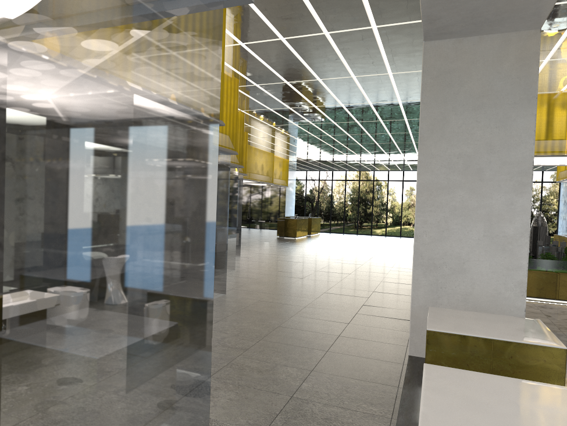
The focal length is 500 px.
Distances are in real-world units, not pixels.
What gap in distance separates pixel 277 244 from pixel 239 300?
1952 centimetres

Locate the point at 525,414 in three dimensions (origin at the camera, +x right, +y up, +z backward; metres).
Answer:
(1.60, -1.37, -3.85)

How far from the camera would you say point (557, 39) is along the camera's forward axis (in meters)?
11.2

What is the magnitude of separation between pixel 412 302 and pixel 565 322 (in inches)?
236

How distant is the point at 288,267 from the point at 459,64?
1260 cm

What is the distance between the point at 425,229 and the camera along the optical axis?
30.3 ft

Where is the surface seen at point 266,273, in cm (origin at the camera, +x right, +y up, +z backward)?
(-66, -221, -1839)

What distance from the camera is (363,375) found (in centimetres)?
795

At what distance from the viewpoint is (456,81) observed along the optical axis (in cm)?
910

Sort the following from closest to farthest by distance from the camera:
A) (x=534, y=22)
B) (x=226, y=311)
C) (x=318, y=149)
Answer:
(x=534, y=22) < (x=226, y=311) < (x=318, y=149)

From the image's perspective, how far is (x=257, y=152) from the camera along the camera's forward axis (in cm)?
3035

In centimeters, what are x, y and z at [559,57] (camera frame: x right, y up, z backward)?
(579, 334, -1246)

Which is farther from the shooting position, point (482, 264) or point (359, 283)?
point (359, 283)

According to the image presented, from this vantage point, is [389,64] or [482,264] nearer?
[482,264]

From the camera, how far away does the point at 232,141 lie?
13.4 m

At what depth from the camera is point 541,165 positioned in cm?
1918

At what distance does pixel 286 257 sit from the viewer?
24.6 meters

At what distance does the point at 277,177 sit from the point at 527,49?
89.1ft

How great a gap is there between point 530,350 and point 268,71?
29.6ft

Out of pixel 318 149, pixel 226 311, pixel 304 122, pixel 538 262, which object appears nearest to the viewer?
pixel 226 311

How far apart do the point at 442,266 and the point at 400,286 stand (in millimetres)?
8614

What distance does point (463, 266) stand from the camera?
29.8 ft

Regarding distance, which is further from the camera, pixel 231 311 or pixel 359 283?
pixel 359 283
